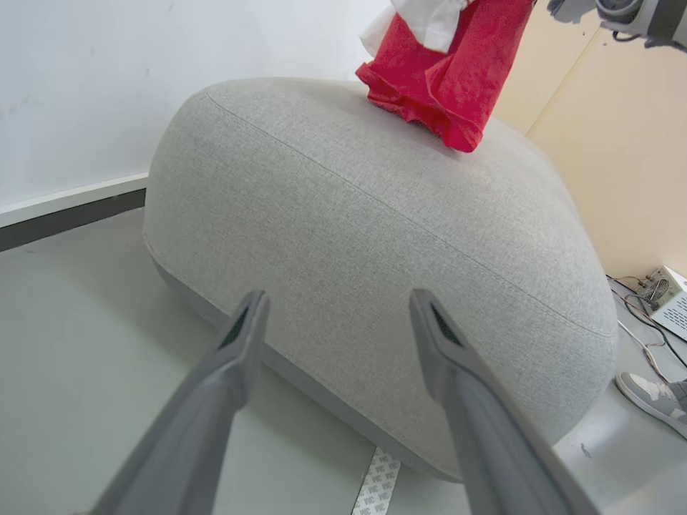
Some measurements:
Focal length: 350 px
1. Give me the range from the camera to the spot at pixel (376, 390). Answer in cm. Number only.
37.2
2. Is the spot at pixel (343, 96) set back farther from the camera than the spot at pixel (92, 190)?
Nope
3. I'd like the distance from the camera to the spot at pixel (669, 281). Answer in cm. Number only.
130.8
4. Find the depth of the spot at pixel (250, 418). Answer in cm. Number only.
44.8
5. Measure how far the spot at pixel (250, 418) and the spot at pixel (376, 390) are from each other. Answer in cm. Number only.
19.0
6. How much distance separates the camera from the spot at pixel (504, 184) in cm? Number only.
42.0
